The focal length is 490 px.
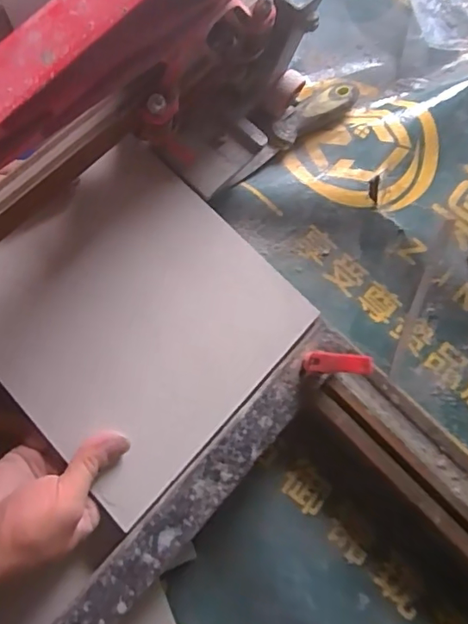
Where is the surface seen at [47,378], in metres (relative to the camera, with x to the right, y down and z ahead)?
(-0.151, 0.048, 0.392)

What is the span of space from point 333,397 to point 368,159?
0.235m

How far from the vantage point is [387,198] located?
1.667 feet

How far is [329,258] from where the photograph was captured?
1.651ft

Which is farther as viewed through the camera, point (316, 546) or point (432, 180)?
point (432, 180)

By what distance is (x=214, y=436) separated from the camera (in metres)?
0.405

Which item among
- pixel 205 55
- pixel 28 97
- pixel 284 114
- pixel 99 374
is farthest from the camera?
pixel 284 114

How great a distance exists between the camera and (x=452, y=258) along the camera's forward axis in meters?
0.512

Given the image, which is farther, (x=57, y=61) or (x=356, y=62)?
(x=356, y=62)

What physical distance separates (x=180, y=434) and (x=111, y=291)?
0.121 metres

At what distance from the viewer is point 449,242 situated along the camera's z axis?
0.512 meters

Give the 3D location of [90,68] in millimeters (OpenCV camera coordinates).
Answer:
(-75, -129, 226)

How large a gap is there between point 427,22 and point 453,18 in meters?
0.035

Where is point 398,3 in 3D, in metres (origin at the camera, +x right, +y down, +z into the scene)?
(0.194, -0.368, 0.550)

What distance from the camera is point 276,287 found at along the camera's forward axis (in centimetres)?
43.4

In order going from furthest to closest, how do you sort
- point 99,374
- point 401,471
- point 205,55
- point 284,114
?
1. point 284,114
2. point 401,471
3. point 99,374
4. point 205,55

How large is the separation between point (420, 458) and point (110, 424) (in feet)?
0.793

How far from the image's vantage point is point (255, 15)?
0.343 meters

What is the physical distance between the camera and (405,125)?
1.719 ft

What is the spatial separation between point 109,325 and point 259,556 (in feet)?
0.709

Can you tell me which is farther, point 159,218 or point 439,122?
point 439,122

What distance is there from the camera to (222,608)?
0.449 m

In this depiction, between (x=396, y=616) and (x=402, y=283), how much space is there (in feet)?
0.857
